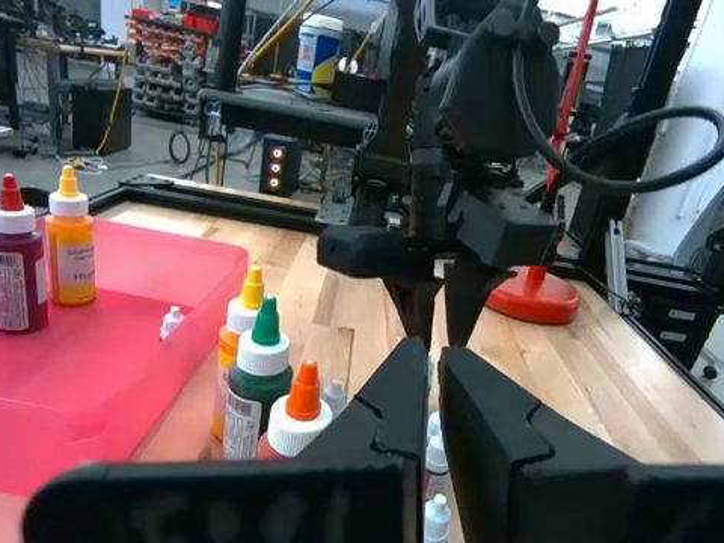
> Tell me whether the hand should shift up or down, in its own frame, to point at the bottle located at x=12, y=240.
down
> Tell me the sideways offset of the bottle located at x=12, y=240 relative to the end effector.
left: 299 millimetres
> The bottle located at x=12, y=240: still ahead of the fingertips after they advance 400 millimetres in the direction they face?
no
